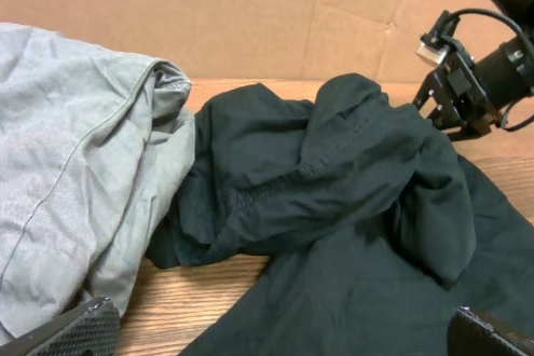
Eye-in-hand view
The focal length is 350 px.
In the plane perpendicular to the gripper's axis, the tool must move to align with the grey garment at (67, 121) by 13.1 cm to the left and 2.0 cm up.
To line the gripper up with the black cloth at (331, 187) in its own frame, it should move 3.4 cm to the right and 3.7 cm down.
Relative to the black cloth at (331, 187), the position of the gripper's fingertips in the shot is lower.
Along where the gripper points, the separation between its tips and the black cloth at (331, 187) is 16.3 cm.
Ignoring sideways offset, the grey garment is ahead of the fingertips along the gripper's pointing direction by 13.5 cm.
